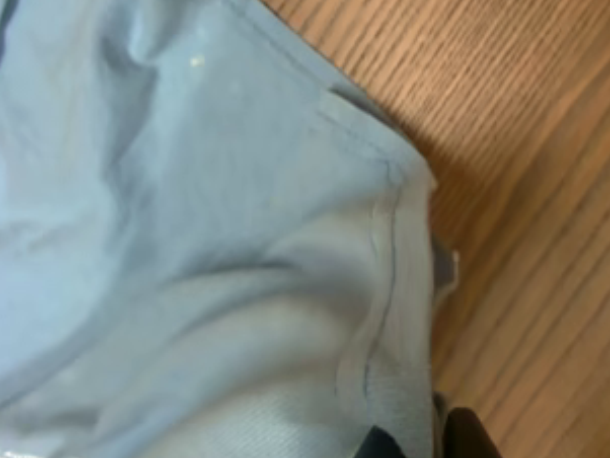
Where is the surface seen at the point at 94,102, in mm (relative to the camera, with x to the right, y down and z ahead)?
(-83, -51, 282)

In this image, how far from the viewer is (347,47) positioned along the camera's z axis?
259mm

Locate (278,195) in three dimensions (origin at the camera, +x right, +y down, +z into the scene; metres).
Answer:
(-0.010, -0.014, 0.278)

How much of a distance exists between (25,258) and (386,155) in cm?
16.7

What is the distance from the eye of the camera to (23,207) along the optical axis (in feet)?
1.01

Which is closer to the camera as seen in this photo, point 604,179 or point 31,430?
point 604,179

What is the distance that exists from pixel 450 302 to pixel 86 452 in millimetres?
180

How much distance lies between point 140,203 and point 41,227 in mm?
45

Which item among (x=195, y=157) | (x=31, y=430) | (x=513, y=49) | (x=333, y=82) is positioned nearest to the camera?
(x=513, y=49)

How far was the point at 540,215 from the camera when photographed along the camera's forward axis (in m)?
0.25

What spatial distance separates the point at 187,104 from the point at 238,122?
0.073ft

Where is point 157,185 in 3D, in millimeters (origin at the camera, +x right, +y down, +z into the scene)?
(-61, -19, 293)

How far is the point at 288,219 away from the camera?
0.28 m

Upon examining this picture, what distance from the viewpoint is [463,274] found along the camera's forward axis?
10.42 inches

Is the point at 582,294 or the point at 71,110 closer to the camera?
the point at 582,294

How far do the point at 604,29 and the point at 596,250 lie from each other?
8.5 centimetres

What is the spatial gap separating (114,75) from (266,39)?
0.06 meters

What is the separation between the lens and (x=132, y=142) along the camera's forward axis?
28.9 centimetres

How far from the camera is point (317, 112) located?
0.874 ft

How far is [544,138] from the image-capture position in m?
0.24

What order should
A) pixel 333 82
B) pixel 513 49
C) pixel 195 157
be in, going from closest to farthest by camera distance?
1. pixel 513 49
2. pixel 333 82
3. pixel 195 157

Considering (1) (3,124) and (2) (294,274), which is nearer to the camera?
(2) (294,274)

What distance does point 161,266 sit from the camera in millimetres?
302
